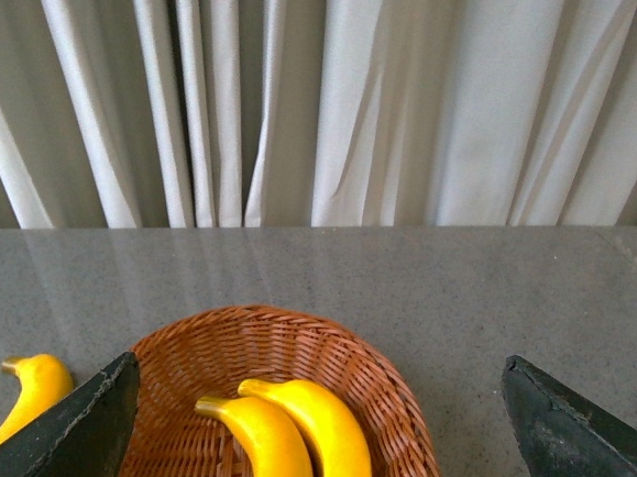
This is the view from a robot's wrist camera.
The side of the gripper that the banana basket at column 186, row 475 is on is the left.
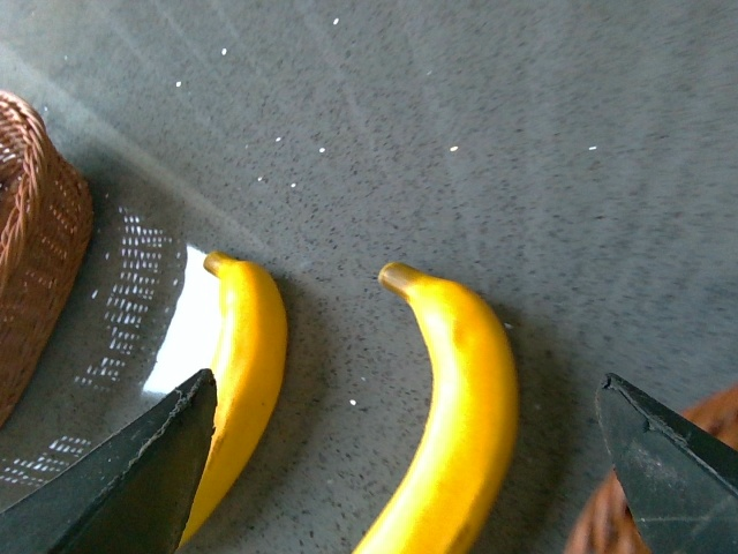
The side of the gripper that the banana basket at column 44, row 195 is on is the left.
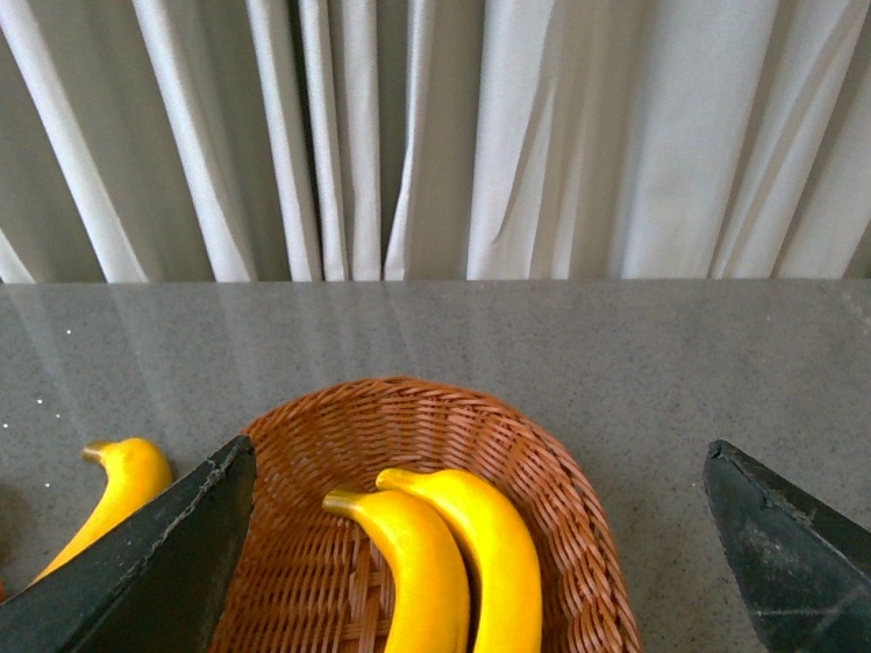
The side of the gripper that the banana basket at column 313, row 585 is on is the left.
